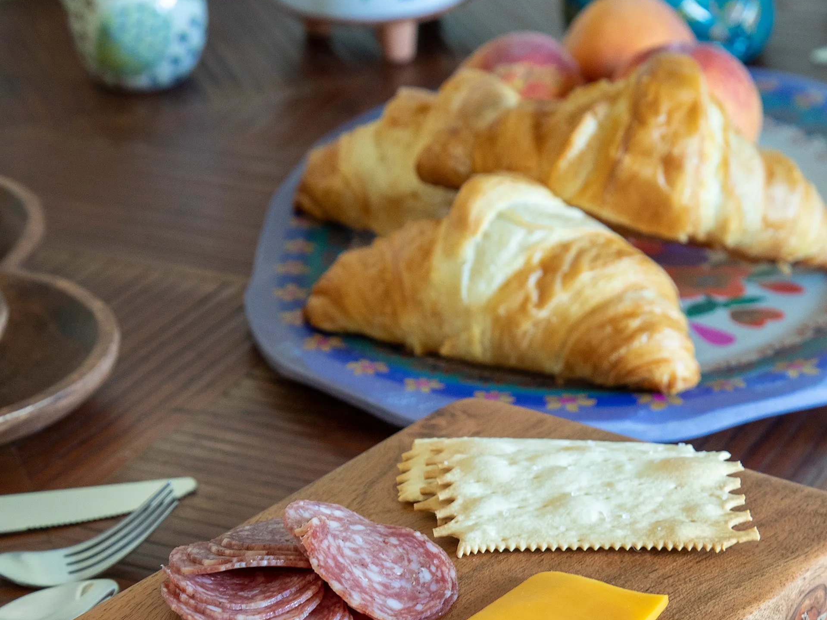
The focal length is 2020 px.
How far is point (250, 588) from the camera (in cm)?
56.7
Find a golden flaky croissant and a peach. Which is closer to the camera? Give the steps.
Golden flaky croissant: at (653, 167), depth ≈ 83.0 cm
Peach: at (722, 82), depth ≈ 92.3 cm
Compare the depths: 83.0 < 92.3
Answer: golden flaky croissant
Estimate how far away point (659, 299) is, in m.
0.779
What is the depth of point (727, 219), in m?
0.844
